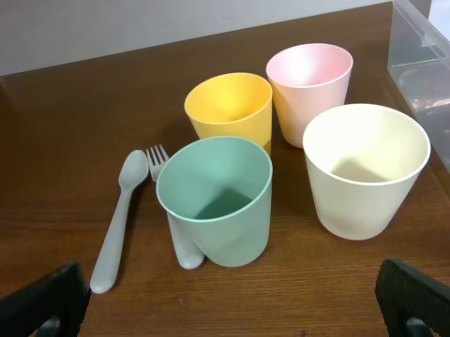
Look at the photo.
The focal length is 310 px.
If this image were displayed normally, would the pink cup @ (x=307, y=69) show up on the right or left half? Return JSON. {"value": "right"}
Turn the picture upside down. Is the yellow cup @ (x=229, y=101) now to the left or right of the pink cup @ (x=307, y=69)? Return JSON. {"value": "right"}
